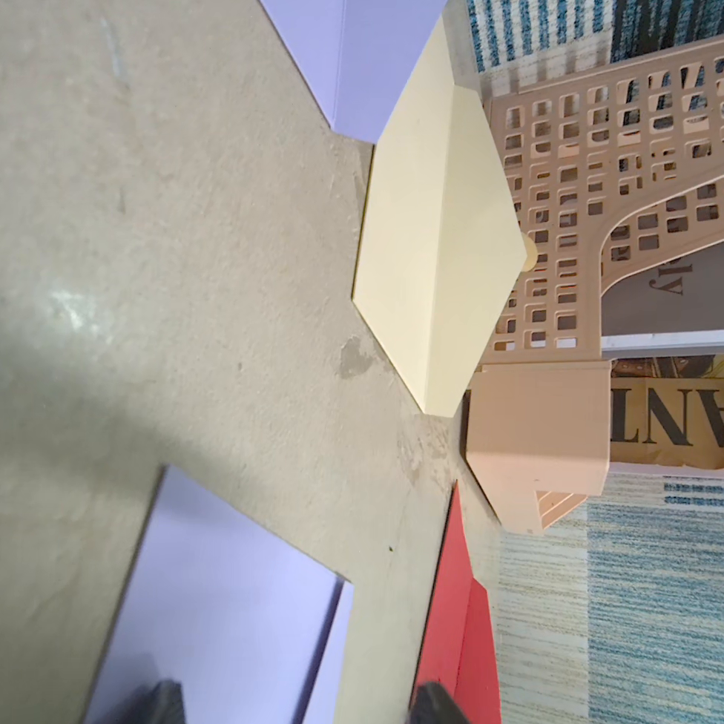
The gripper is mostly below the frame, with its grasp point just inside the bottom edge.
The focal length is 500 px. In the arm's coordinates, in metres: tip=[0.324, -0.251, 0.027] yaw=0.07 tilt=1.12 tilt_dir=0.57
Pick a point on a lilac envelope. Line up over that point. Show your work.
Lilac envelope: pixel (357, 37)
Where the gripper would land: (221, 680)
Error right in the picture: about 0.074 m
Error up in the picture: about 0.169 m
Picture right, in the arm's axes = (cos(yaw), sin(yaw)) = (cos(0.07), sin(0.07)) = (0.998, 0.070)
Picture up, in the arm's axes = (-sin(yaw), cos(yaw)) = (-0.070, 0.998)
Move = error right * picture right + error up * picture up = 0.074 * (0.998, 0.070) + 0.169 * (-0.070, 0.998) = (0.062, 0.174) m
Goal = tip + move = (0.324, -0.251) + (0.062, 0.174) = (0.386, -0.077) m
Length of the move = sqrt(0.062^2 + 0.174^2) = 0.185 m
Already lined up (within 0.02 m)? 0.185 >= 0.02, so no
